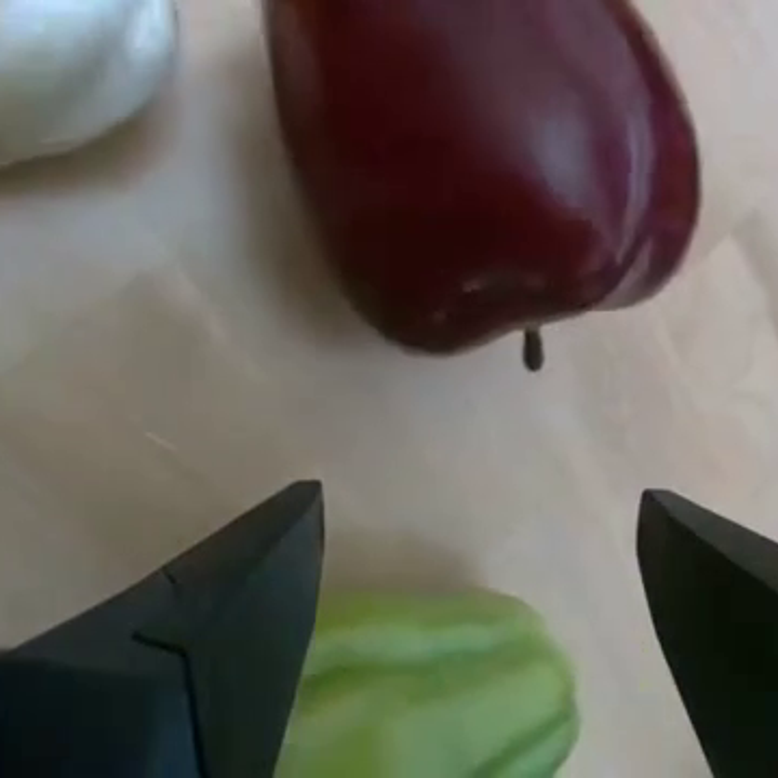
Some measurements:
If the white garlic bulb at pixel column 1, row 78 tows the dark red apple at pixel column 483, row 161 behind it, which way is the pair heading in the image, right or left?
A: left
B: right

A

If the left side of the image is trimmed away right up to the gripper, is the white garlic bulb at pixel column 1, row 78 removed?
A: no
B: yes

B

